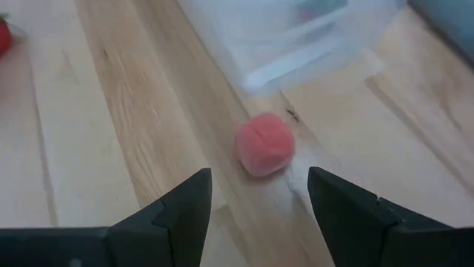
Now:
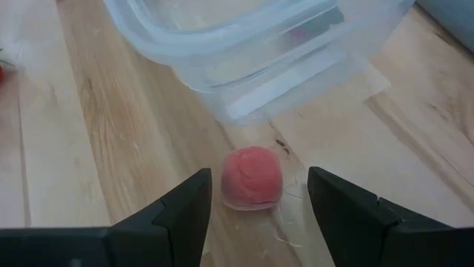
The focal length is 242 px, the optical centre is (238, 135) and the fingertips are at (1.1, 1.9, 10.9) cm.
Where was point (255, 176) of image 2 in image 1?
[268, 142]
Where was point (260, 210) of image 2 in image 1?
[274, 173]
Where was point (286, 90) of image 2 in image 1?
[296, 67]
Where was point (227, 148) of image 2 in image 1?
[242, 116]
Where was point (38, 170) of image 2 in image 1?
[56, 132]
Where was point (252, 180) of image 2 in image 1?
[266, 147]
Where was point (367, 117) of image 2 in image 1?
[367, 95]
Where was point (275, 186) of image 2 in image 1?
[286, 152]
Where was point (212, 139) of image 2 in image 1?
[229, 107]
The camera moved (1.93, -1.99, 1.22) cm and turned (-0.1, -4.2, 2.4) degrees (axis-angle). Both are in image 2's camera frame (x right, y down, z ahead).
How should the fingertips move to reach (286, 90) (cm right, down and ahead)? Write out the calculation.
Match in image 1: (296, 67)
Lens distortion: small
Corrected for the turn = (296, 67) rotated by (0.1, 4.2, -2.4) degrees = (312, 62)
Shift in y = 62 - 90 = -28 px
Pixels from centre = 62 - 135 = -73 px
Depth = (focal length * move down - pixels from centre * move ahead) / shift = (242 * (-1.99) - (-73) * 1.22) / (-28) = (-481.58 - (-89.06)) / (-28) = -392.52 / (-28) = 14.0 cm
Right of the camera = (x - centre x) * depth / focal length = (286 - 238) * 14.0 / 242 = 2.8 cm
Down from the camera = (y - centre y) * depth / focal length = (90 - 135) * 14.0 / 242 = -2.6 cm
From the fingertips = (right, down, depth) - fingertips = (2.8, -2.6, 14.0) - (1.1, 1.9, 10.9) = (1.7, -4.5, 3.1) cm
Between the fingers? no
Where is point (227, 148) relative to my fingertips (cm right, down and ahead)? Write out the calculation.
Match in image 1: (242, 116)
Lens distortion: small
Corrected for the turn = (242, 116) rotated by (0.1, 4.2, -2.4) degrees = (259, 115)
Shift in y = 115 - 148 = -33 px
Pixels from centre = 115 - 135 = -20 px
Depth = (focal length * move down - pixels from centre * move ahead) / shift = (242 * (-1.99) - (-20) * 1.22) / (-33) = (-481.58 - (-24.4)) / (-33) = -457.18 / (-33) = 13.9 cm
Right of the camera = (x - centre x) * depth / focal length = (227 - 238) * 13.9 / 242 = -0.6 cm
Down from the camera = (y - centre y) * depth / focal length = (148 - 135) * 13.9 / 242 = 0.7 cm
From the fingertips = (right, down, depth) - fingertips = (-0.6, 0.7, 13.9) - (1.1, 1.9, 10.9) = (-1.7, -1.2, 3.0) cm
Between the fingers? no
